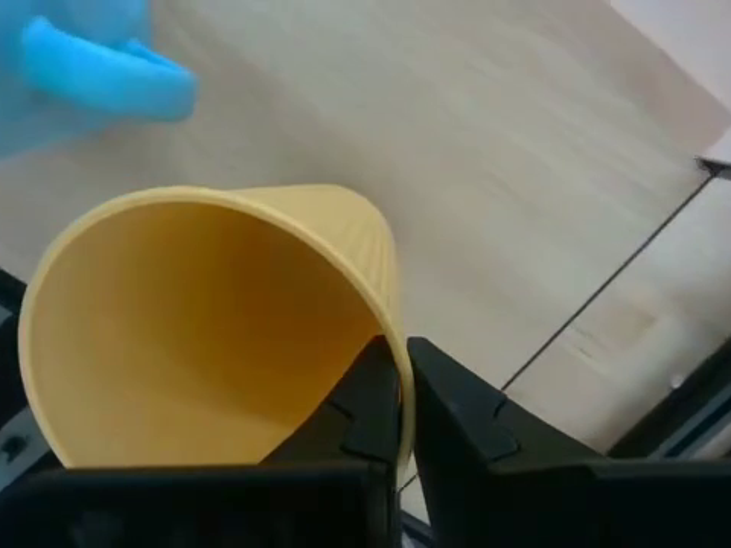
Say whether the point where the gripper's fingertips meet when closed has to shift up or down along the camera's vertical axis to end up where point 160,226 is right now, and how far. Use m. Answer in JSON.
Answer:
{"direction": "up", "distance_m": 0.030}

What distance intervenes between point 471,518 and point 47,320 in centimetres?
9.2

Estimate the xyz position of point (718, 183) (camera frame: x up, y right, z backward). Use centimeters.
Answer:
(4.3, 16.9, -23.6)

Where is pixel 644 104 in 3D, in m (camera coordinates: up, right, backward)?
(0.077, 0.127, -0.225)

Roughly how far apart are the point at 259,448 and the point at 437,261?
14.4 cm

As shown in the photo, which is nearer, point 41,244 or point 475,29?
point 475,29

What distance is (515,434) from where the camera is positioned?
0.07 m

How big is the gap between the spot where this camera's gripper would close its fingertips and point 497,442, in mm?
45

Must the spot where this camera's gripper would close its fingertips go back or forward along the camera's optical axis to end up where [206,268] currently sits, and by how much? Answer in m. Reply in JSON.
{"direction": "forward", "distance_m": 0.042}

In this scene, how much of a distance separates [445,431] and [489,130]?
182mm

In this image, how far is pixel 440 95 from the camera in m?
0.22

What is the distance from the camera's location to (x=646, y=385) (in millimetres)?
274

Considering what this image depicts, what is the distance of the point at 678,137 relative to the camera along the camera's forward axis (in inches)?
9.01

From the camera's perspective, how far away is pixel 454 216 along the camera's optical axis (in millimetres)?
243

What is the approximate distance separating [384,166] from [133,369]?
0.15 m

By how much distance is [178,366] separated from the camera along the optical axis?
0.14 meters

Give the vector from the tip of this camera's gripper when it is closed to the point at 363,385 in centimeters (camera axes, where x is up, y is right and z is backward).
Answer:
(0.0, -1.1, 2.9)

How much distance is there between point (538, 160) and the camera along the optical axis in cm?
23.1

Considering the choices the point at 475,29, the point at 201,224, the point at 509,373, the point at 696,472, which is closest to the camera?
the point at 696,472

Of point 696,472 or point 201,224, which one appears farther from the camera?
point 201,224

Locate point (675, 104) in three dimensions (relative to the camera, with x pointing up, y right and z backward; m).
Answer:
(0.077, 0.141, -0.224)

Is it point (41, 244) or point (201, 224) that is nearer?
point (201, 224)

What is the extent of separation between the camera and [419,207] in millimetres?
243

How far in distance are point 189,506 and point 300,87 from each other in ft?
0.71

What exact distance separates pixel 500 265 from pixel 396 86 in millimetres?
100

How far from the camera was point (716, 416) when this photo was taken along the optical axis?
260mm

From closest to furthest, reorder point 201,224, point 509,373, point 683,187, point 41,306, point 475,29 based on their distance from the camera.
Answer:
point 41,306, point 201,224, point 475,29, point 683,187, point 509,373
